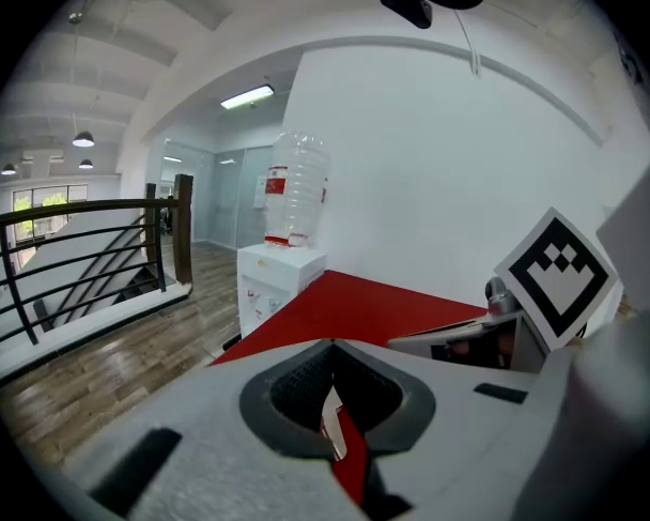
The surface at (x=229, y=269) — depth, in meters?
Maybe 2.487m.
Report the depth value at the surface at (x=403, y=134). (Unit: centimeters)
It's roughly 57.0cm from the lens.
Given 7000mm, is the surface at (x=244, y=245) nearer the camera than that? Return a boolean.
True
